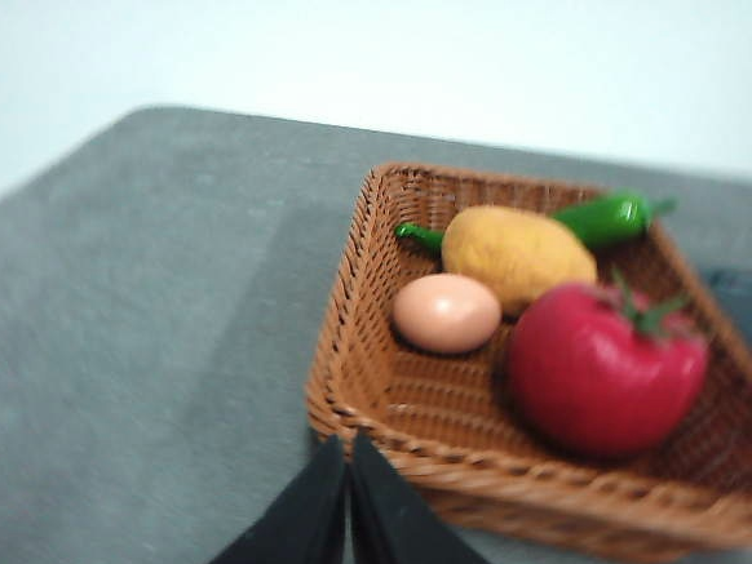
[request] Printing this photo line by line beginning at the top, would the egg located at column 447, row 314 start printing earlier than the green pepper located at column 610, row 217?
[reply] No
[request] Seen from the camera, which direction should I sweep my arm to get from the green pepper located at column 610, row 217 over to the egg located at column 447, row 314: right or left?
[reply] Left
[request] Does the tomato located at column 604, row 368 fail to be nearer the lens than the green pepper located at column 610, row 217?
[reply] No
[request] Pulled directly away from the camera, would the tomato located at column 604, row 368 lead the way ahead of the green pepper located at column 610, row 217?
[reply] No
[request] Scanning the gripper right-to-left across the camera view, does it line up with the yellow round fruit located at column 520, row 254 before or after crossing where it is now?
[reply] Before
